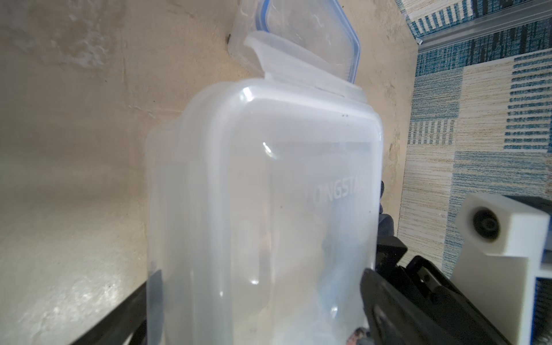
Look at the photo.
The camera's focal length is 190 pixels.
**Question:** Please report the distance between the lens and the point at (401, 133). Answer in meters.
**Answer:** around 0.523 m

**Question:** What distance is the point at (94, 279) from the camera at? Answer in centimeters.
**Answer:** around 12.3 cm

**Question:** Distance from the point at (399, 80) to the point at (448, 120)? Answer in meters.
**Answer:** around 0.219 m

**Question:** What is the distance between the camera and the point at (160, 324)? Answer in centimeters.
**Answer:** around 8.6 cm

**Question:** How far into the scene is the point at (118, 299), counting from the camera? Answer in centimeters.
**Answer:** around 13.1 cm

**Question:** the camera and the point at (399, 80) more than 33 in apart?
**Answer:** no

